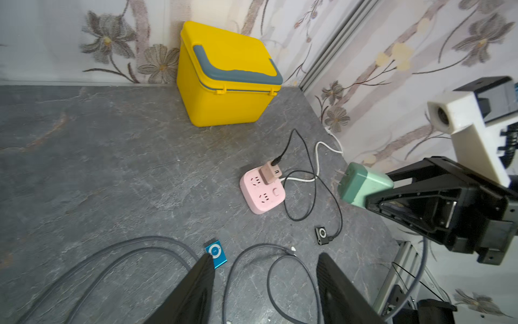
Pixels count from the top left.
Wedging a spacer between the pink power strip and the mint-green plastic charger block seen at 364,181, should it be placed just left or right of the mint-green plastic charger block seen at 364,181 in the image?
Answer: left
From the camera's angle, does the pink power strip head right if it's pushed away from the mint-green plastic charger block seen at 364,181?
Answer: no
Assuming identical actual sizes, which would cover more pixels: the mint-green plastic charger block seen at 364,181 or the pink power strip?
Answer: the mint-green plastic charger block
